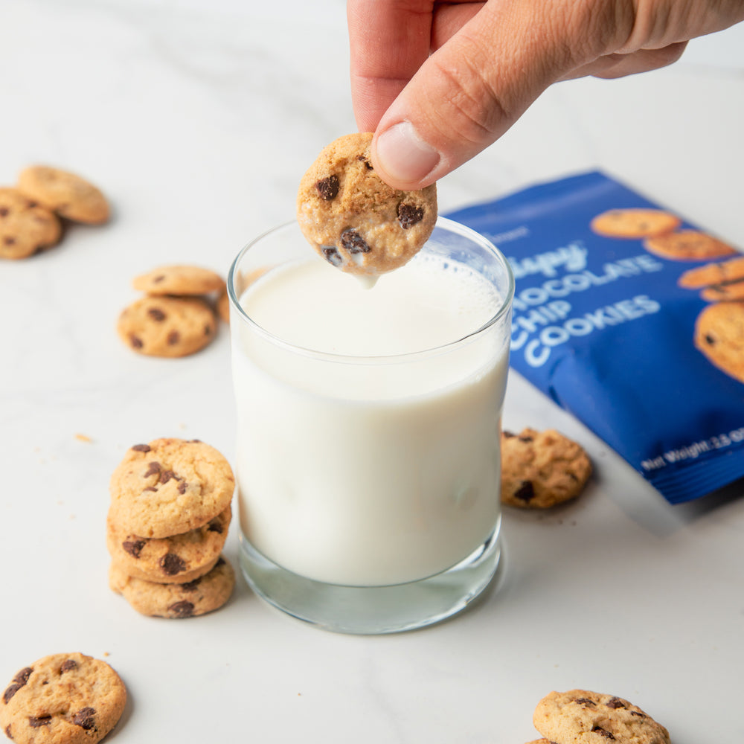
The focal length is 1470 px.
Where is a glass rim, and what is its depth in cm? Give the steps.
Location: (390, 357)
Edges: (236, 310), (512, 294)
Apparent size = √((512 − 236)² + (310 − 294)²) = 276 px
True size ≈ 7.3 cm
Distance from the camera = focal length × true size / apparent size = 1470 × 7.3 / 276 = 38.9 cm
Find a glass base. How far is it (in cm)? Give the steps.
Location: (371, 600)
Edges: (260, 595), (489, 582)
Apparent size = √((489 − 260)² + (595 − 582)²) = 229 px
True size ≈ 6.6 cm
Distance from the camera = focal length × true size / apparent size = 1470 × 6.6 / 229 = 42.4 cm
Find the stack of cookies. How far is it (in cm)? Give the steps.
Location: (170, 527)
Edges: (170, 438), (170, 617)
Apparent size = 617 − 438 = 179 px
True size ≈ 5.0 cm
Distance from the camera = focal length × true size / apparent size = 1470 × 5.0 / 179 = 41.1 cm
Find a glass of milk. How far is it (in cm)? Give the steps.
Location: (370, 429)
Edges: (367, 632), (382, 274)
Apparent size = √((382 − 367)² + (632 − 274)²) = 358 px
True size ≈ 9.8 cm
Distance from the camera = focal length × true size / apparent size = 1470 × 9.8 / 358 = 40.2 cm
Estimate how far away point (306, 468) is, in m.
0.396
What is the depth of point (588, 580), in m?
0.443
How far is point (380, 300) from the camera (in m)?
0.413
